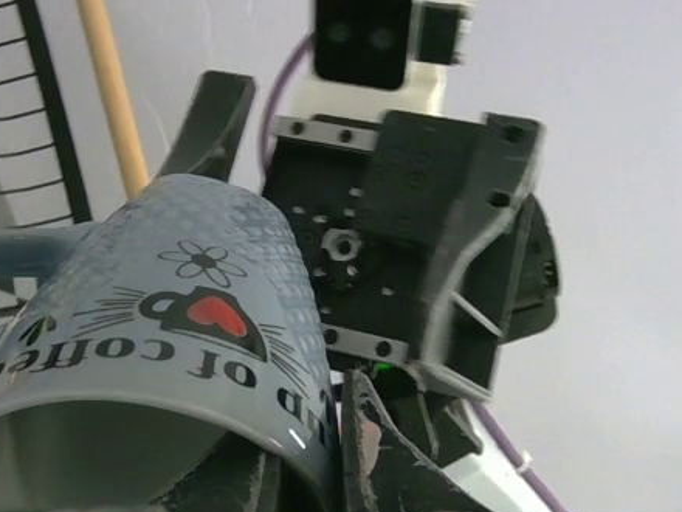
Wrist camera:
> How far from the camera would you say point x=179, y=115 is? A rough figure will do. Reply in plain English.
69 cm from the camera.
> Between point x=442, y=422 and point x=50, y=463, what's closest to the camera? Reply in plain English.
Point x=50, y=463 is closer to the camera.
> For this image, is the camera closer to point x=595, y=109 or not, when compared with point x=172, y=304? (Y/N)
N
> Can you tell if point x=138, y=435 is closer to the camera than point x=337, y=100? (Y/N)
Y
